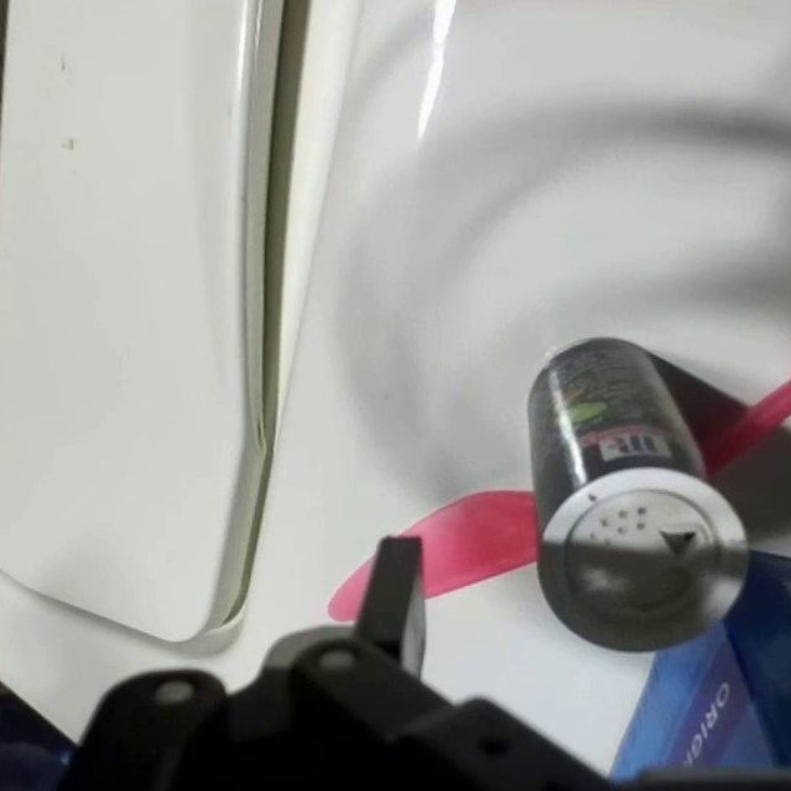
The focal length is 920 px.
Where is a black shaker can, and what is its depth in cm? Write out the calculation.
Location: (642, 535)
Endpoints: (540, 539), (700, 455)
Size in the image = sqrt((700 - 540)**2 + (539 - 455)**2) = 181 px
Real size ~ 3.5 cm
Depth = focal length * real size / size in the image = 920 * 3.5 / 181 = 17.8 cm
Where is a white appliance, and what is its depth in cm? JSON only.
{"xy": [699, 176], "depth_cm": 24.0}
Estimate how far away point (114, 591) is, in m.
0.336
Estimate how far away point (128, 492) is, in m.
0.320
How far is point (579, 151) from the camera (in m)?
0.241
